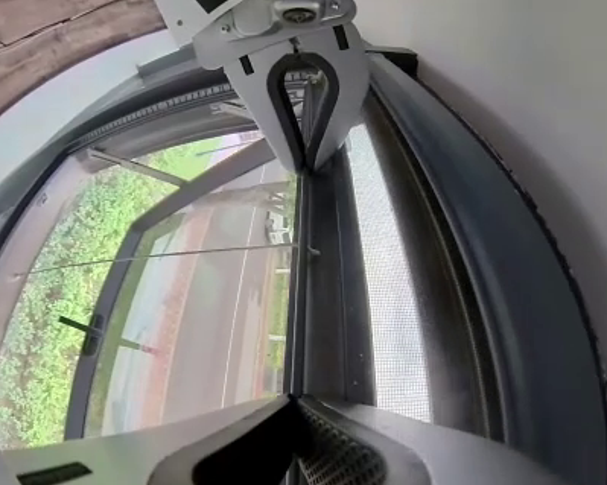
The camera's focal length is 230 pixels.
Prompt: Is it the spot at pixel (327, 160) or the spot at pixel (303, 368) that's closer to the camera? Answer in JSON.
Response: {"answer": "spot at pixel (303, 368)"}

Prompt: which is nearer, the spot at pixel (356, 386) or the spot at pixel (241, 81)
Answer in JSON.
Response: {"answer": "spot at pixel (356, 386)"}

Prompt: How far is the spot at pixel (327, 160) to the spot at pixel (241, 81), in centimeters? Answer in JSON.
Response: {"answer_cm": 8.6}

